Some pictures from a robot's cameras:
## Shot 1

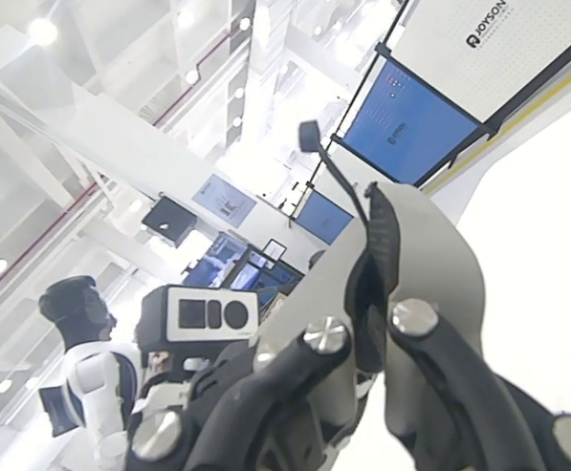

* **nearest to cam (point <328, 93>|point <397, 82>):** point <397, 82>
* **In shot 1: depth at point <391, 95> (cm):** 297
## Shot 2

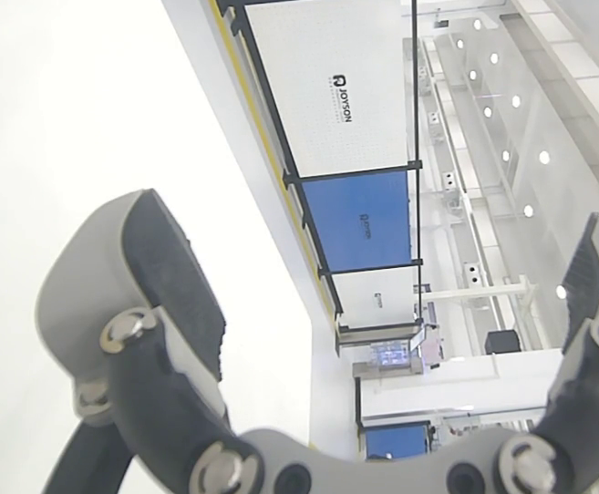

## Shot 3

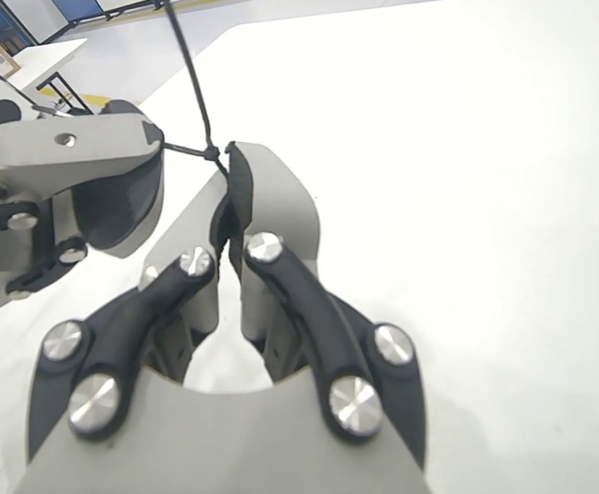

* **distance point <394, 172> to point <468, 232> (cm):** 7
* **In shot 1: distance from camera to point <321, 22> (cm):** 793
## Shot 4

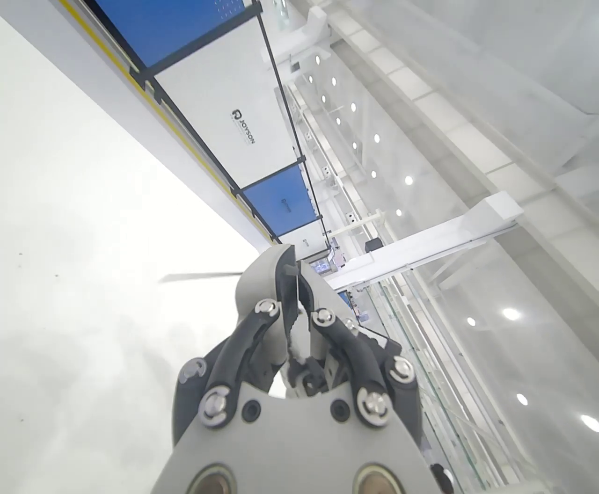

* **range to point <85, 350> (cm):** 19
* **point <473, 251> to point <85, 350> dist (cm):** 507
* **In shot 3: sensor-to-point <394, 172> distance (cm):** 27
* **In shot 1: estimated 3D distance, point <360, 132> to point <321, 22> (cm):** 549
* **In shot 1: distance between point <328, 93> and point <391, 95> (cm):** 551
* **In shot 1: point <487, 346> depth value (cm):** 36
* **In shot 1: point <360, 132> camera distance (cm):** 344
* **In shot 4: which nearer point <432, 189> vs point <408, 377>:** point <408, 377>
